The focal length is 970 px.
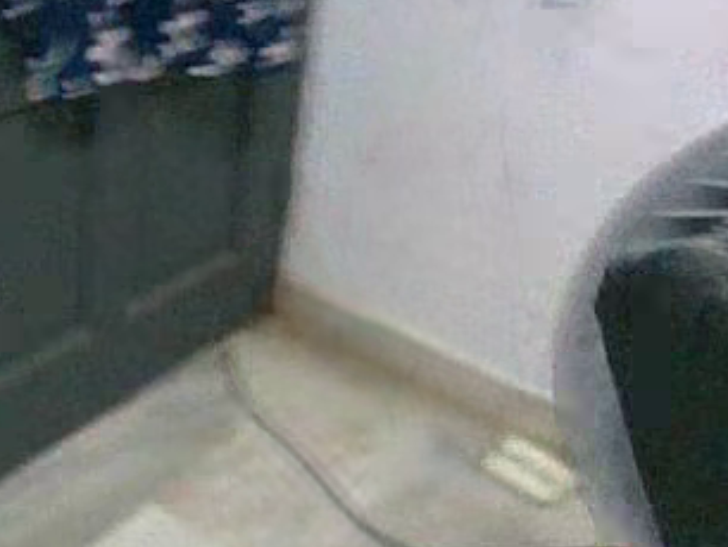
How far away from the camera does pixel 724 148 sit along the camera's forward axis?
1.375 feet

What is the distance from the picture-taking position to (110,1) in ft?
3.198

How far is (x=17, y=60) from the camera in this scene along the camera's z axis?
97.0 centimetres

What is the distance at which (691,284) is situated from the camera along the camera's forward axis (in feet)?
0.301

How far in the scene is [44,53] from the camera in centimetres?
93.6

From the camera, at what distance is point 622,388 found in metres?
0.105

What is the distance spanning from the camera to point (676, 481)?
3.73 inches

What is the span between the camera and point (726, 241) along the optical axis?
430mm

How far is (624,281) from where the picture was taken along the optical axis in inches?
4.01
